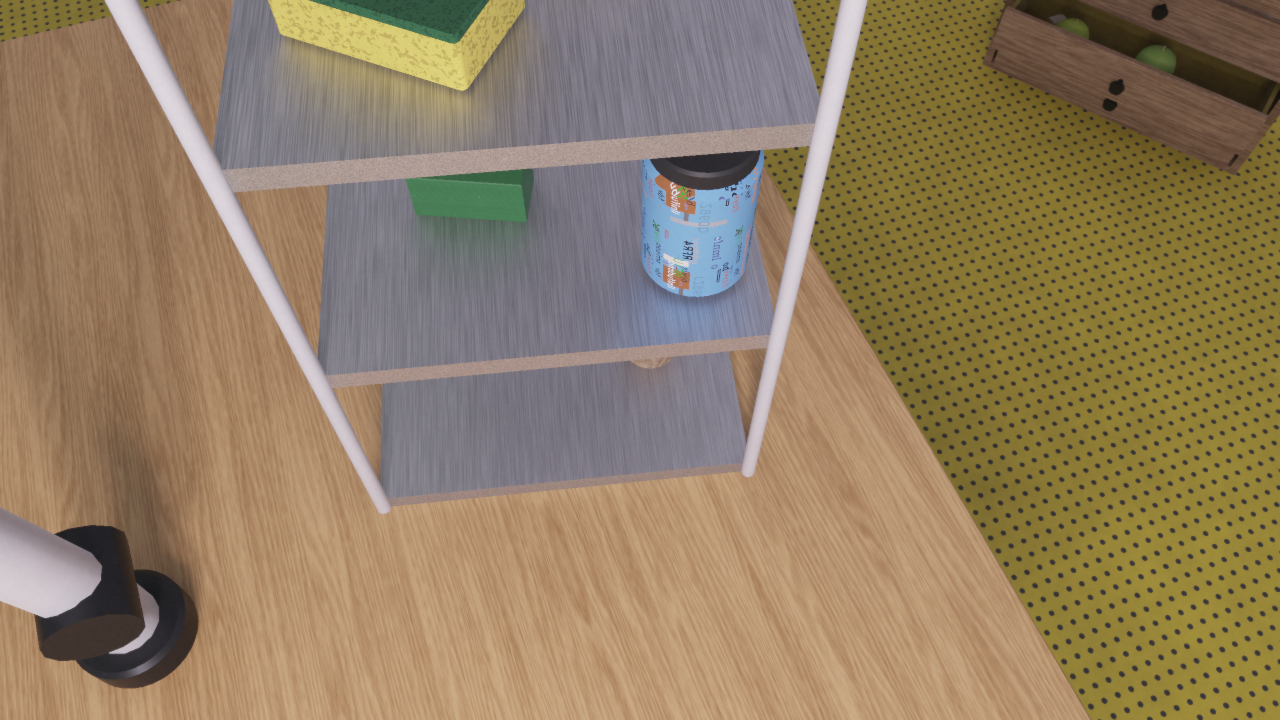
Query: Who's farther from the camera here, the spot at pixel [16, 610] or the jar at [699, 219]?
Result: The spot at pixel [16, 610]
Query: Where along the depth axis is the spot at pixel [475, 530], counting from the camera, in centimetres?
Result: 84.2 cm
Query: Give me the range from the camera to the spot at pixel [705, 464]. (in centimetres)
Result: 85.6 cm
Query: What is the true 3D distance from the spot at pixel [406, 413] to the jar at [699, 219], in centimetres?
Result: 37.0 cm
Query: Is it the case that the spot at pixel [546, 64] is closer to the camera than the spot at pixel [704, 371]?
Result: Yes
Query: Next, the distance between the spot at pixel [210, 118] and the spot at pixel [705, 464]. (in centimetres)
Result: 65.0 cm
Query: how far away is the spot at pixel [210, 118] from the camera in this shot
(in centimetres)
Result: 107.9 cm
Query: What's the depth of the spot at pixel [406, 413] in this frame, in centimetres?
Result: 87.9 cm
